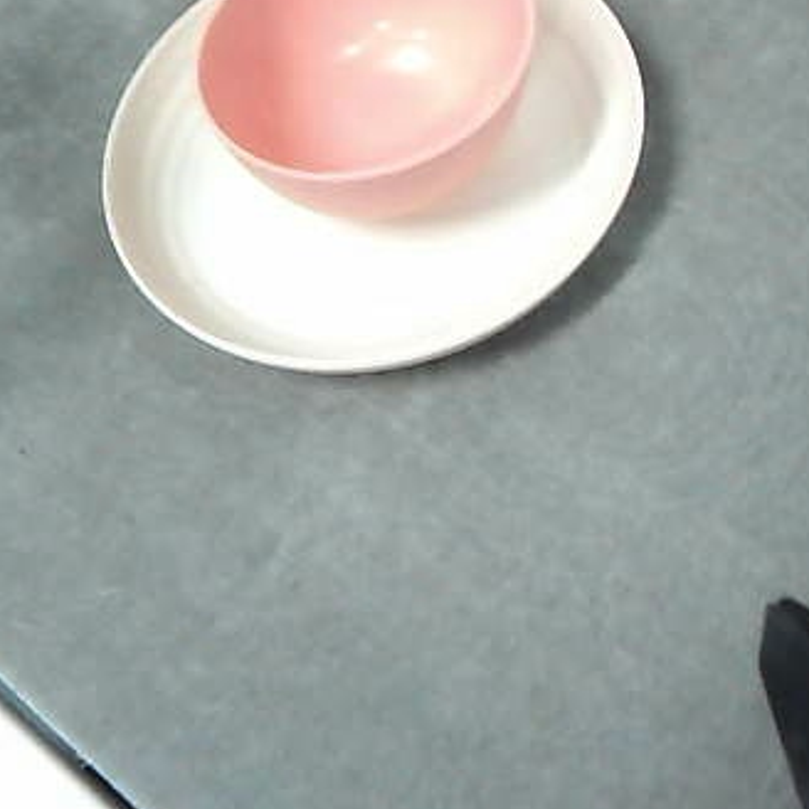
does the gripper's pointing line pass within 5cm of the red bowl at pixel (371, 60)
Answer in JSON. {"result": true}
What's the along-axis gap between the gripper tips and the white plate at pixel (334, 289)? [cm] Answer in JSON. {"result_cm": 28}
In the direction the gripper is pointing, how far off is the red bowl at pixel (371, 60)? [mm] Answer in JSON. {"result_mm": 347}
